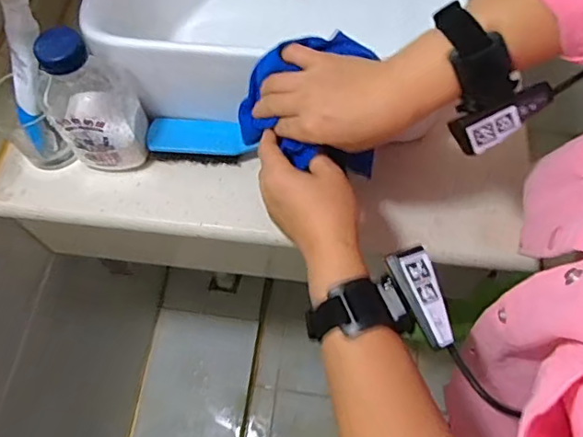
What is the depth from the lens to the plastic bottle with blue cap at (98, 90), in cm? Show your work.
Opposite edges: (38, 36), (143, 167)
True span across the line of sight ≈ 16.4 cm
Span in the image = √((143 - 38)² + (167 - 36)²) = 168 px
Focal length ≈ 530 px
Depth = focal length × true span / span in the image = 530 × 16.4 / 168 = 51.7 cm
